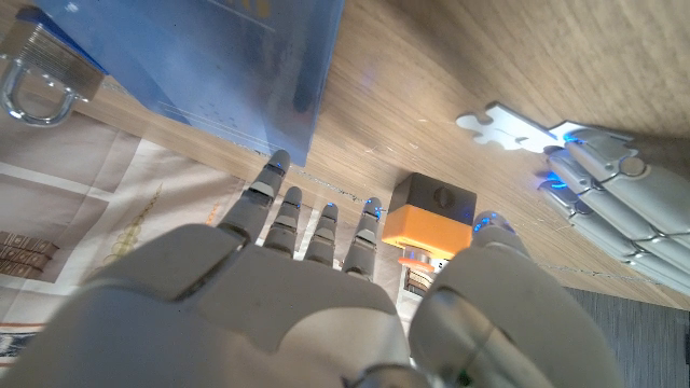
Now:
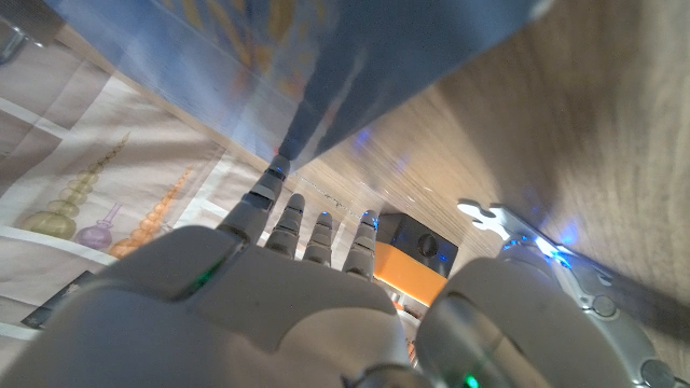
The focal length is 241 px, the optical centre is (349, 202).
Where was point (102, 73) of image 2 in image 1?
[134, 138]
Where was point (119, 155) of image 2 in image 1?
[155, 205]
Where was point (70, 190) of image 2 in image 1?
[120, 243]
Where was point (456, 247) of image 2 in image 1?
[474, 194]
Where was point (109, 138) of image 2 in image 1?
[146, 192]
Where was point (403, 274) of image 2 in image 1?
[426, 229]
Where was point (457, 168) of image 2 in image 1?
[437, 73]
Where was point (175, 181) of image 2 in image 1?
[205, 218]
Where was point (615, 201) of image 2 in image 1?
[577, 26]
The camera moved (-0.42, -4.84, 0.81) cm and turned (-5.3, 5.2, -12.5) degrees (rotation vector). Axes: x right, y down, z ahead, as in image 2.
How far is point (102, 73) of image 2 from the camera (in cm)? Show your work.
Match in image 1: (134, 138)
Lens distortion: small, but non-square pixels can throw off triangulation
Depth by eye ~ 42.5 cm
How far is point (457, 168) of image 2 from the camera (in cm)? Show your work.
Match in image 1: (437, 73)
Lens distortion: small, but non-square pixels can throw off triangulation
Depth by eye ~ 11.6 cm
